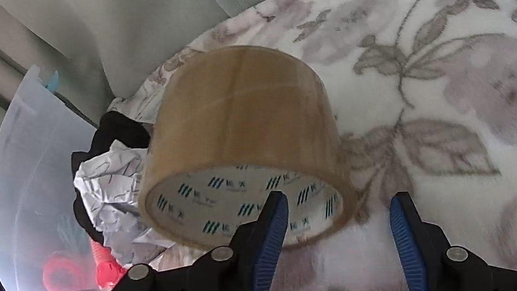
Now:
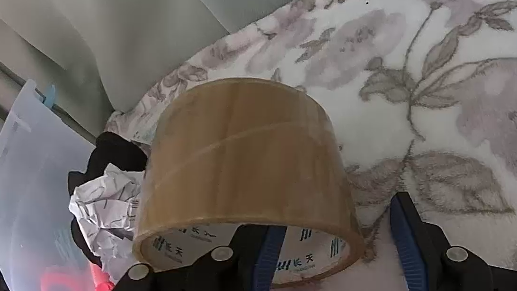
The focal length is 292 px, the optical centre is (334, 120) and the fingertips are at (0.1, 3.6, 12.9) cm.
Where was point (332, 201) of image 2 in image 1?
[328, 155]
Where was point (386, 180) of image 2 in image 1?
[378, 146]
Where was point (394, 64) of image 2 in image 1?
[386, 40]
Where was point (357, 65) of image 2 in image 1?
[352, 43]
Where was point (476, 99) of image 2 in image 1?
[462, 71]
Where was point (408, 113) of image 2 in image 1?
[399, 85]
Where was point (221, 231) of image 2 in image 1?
[222, 199]
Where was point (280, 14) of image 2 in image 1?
out of view
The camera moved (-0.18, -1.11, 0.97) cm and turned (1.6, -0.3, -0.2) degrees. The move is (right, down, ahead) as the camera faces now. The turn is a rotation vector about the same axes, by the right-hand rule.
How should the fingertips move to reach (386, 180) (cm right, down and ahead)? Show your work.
Match in image 1: (378, 146)
Lens distortion: small
With the camera's turn undone = (378, 146) rotated by (-1.6, 0.3, 0.2) degrees = (380, 154)
Disparity in y = 154 - 180 = -26 px
Pixels from centre = 154 - 120 = 34 px
Depth = (focal length * move down - pixels from centre * move ahead) / disparity = (292 * (-1.11) - 34 * 0.97) / (-26) = (-324.12 - 32.98) / (-26) = -357.1 / (-26) = 13.7 cm
Right of the camera = (x - centre x) * depth / focal length = (386 - 334) * 13.7 / 292 = 2.4 cm
Down from the camera = (y - centre y) * depth / focal length = (180 - 120) * 13.7 / 292 = 2.8 cm
From the fingertips = (right, down, depth) - fingertips = (2.4, 2.8, 13.7) - (0.1, 3.6, 12.9) = (2.3, -0.8, 0.8) cm
Between the fingers? maybe
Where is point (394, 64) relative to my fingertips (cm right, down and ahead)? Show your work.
Match in image 1: (386, 40)
Lens distortion: too large to triangulate
Estimated depth: about 16.6 cm
Right of the camera = (x - centre x) * depth / focal length = (394 - 334) * 16.6 / 292 = 3.4 cm
Down from the camera = (y - centre y) * depth / focal length = (64 - 120) * 16.6 / 292 = -3.2 cm
From the fingertips = (right, down, depth) - fingertips = (3.4, -3.2, 16.6) - (0.1, 3.6, 12.9) = (3.3, -6.8, 3.7) cm
Between the fingers? no
